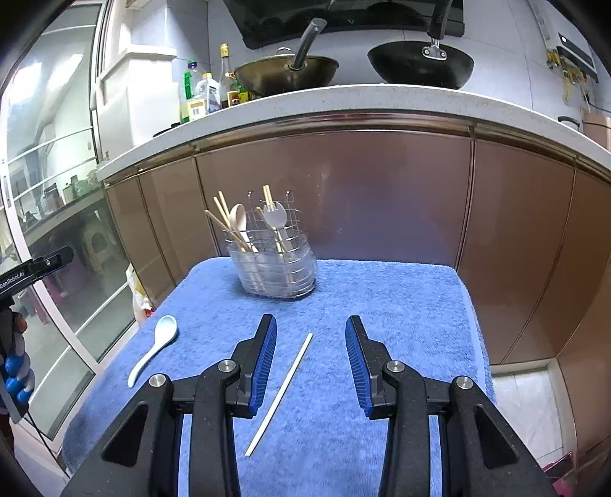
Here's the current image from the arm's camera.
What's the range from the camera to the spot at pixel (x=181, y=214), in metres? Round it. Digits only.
0.55
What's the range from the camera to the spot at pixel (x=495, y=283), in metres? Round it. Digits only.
0.41
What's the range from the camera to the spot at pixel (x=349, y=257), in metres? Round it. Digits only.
0.49
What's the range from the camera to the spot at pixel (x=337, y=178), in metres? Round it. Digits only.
0.41
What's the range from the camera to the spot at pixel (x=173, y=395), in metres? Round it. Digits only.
0.06
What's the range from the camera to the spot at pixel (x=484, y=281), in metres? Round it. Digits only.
0.42
